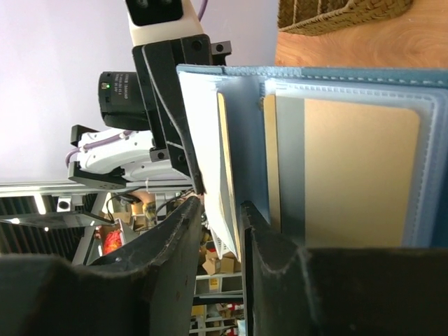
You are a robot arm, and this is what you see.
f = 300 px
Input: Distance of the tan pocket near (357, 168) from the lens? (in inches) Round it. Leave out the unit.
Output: 3
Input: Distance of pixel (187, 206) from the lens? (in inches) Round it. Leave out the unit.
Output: 5
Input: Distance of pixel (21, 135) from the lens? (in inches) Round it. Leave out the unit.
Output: 32
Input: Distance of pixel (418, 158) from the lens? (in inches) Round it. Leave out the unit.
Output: 3
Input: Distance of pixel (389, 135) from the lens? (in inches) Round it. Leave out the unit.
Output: 3
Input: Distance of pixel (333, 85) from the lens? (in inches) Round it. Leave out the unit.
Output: 3
